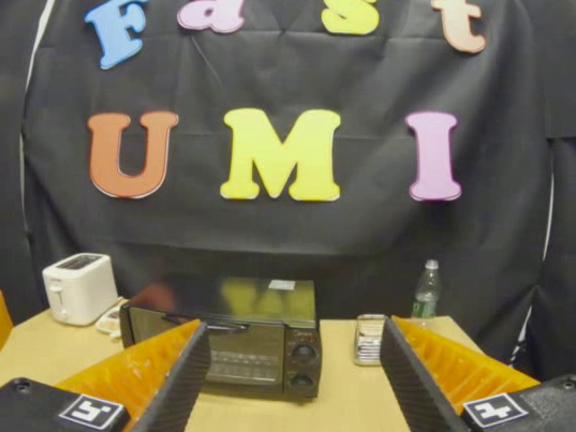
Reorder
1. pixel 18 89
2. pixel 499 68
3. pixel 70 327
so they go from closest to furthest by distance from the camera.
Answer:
1. pixel 70 327
2. pixel 18 89
3. pixel 499 68

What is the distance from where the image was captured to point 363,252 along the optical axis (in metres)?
1.03

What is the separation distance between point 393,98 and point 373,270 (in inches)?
24.65

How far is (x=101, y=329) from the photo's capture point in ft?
2.36

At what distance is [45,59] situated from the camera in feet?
2.75

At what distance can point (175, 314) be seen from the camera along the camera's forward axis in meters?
0.52

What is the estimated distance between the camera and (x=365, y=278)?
103.5 centimetres

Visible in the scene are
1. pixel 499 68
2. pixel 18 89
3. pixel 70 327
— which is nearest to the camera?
pixel 70 327

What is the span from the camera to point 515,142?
0.99 metres

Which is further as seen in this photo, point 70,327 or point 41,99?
point 41,99

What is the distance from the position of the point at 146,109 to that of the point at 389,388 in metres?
1.09

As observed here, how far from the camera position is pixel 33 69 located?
0.83m

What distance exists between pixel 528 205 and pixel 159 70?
4.439 ft

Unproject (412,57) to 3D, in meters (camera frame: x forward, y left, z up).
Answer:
(1.012, -0.425, 0.606)

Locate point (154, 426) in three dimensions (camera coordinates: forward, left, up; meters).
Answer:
(0.076, 0.037, -0.069)

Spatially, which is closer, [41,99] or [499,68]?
[41,99]

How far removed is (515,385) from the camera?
0.256 ft

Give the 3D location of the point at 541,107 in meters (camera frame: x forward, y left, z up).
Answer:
(0.978, -0.948, 0.439)

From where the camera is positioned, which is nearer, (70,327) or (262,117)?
(70,327)

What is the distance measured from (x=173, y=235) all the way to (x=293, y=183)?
0.41 m

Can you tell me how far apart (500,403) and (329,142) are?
1.02 metres

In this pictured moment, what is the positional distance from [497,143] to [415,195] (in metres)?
0.38

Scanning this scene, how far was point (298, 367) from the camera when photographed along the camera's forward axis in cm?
51.8
